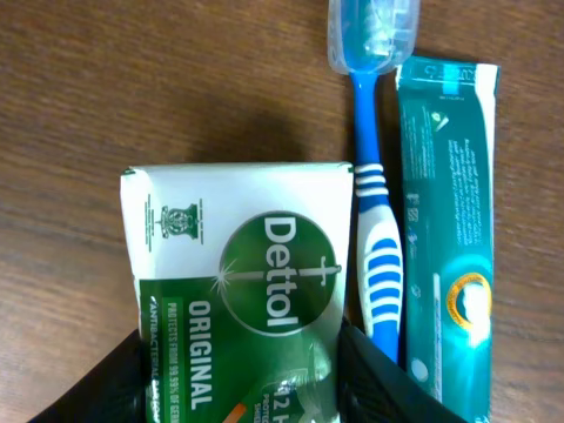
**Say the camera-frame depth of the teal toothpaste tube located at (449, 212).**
Approx. 11 centimeters.

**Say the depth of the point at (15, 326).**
Approx. 11 centimeters.

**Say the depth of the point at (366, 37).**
Approx. 10 centimeters.

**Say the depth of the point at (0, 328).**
Approx. 11 centimeters.

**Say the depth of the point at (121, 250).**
Approx. 11 centimeters.

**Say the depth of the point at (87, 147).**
Approx. 11 centimeters.

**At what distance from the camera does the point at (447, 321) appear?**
Approx. 11 centimeters.

